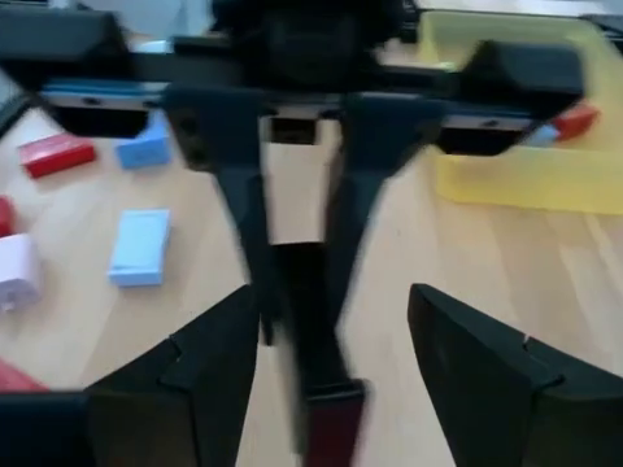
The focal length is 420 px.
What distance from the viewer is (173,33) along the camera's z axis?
455 mm

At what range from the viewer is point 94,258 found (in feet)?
1.04

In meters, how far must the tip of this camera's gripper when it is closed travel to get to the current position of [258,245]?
0.03

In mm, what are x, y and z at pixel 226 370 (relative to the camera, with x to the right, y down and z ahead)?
(-15, 24, 75)

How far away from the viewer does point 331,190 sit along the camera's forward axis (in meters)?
0.15

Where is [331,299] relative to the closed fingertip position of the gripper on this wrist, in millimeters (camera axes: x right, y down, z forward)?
(-1, 2, 20)

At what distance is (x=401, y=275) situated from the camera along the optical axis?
31.8cm

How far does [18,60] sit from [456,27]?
19.43 inches

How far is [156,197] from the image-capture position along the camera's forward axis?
14.22 inches

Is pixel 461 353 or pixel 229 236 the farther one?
pixel 229 236

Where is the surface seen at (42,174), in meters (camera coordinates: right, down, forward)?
(-0.245, -0.054, 0.374)

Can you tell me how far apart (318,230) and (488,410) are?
27.6cm

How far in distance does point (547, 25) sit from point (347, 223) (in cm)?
50.4

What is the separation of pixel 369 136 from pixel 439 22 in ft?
1.44

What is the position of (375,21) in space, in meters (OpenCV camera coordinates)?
(0.020, -0.065, 0.128)

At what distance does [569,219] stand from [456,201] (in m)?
0.10

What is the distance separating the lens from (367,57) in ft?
0.45

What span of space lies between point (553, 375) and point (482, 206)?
0.33 metres

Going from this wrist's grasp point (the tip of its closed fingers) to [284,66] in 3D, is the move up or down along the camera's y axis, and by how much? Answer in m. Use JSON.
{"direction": "up", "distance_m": 0.069}

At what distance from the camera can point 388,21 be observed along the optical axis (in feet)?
0.42

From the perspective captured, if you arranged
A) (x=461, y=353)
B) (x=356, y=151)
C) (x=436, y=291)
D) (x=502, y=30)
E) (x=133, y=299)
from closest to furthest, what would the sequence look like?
1. (x=461, y=353)
2. (x=436, y=291)
3. (x=356, y=151)
4. (x=133, y=299)
5. (x=502, y=30)

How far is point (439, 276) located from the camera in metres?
0.32

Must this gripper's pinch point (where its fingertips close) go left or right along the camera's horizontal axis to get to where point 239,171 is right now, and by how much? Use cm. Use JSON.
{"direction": "left", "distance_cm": 2.9}

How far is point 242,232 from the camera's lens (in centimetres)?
12.8

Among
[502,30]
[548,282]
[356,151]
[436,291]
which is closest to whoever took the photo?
[436,291]

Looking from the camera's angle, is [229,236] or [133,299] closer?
[133,299]

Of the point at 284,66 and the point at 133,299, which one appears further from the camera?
the point at 133,299
